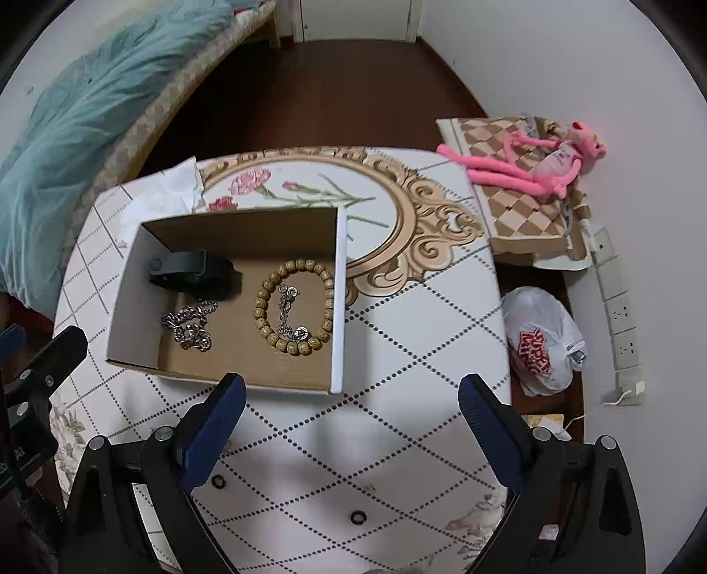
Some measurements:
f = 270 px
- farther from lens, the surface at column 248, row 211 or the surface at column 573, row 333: surface at column 573, row 333
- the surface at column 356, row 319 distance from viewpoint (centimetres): 22.4
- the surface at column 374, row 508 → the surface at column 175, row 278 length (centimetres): 24.8
